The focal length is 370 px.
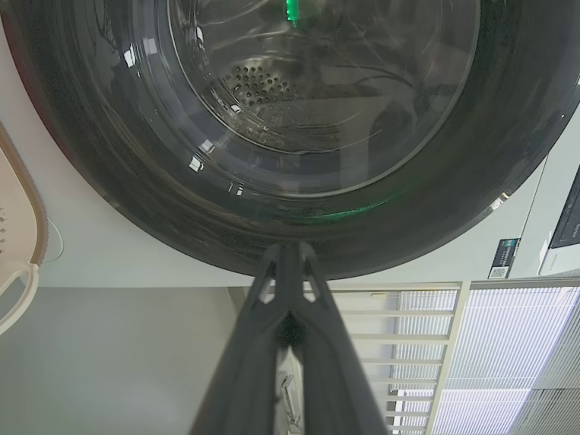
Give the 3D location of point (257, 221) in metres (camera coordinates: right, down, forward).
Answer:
(-0.034, 0.005, 0.394)

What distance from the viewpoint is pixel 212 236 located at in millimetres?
396

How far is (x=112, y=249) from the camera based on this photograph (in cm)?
46.0

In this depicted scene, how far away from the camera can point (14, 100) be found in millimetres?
353

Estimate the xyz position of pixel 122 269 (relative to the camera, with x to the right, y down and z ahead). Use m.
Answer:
(-0.214, 0.067, 0.479)

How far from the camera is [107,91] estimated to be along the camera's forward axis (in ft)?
1.042

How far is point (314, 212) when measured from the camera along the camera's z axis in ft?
1.283

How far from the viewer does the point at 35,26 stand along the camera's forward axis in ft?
0.901

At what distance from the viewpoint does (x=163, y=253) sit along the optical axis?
45.9 cm

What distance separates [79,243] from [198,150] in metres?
0.203

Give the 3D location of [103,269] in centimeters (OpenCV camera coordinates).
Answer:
(-23.9, 6.7, 48.1)

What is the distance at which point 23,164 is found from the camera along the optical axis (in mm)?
391

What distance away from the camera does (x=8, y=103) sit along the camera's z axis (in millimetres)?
354
